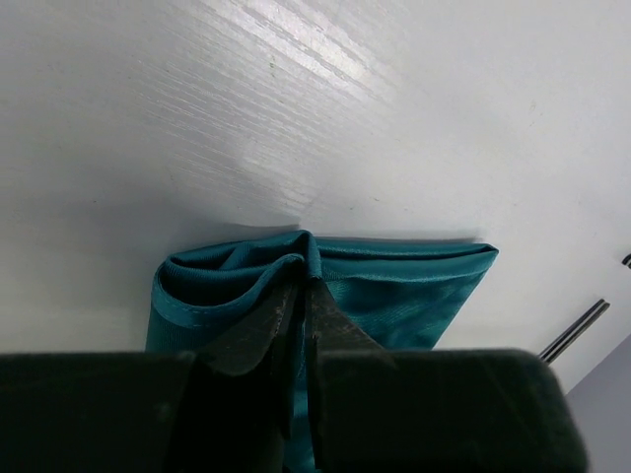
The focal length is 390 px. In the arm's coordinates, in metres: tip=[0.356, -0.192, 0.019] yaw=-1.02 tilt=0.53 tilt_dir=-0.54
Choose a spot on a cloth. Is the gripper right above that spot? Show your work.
Cloth: at (399, 290)
Going straight down, the gripper lands at: (294, 271)
Offset right in the picture: about 0.048 m
Offset up in the picture: about -0.023 m
Picture right, in the arm's axes = (cos(yaw), sin(yaw)) = (cos(-1.02), sin(-1.02)) = (0.523, -0.852)
Picture up, in the arm's axes = (-sin(yaw), cos(yaw)) = (0.852, 0.523)
Move = offset right * picture right + offset up * picture up = 0.048 * (0.523, -0.852) + (-0.023) * (0.852, 0.523) = (0.006, -0.053) m
Target = tip + move = (0.356, -0.192) + (0.006, -0.053) = (0.362, -0.245) m
Length of the move = sqrt(0.006^2 + (-0.053)^2) = 0.053 m
Lined up (within 0.02 m)? 0.053 >= 0.02, so no
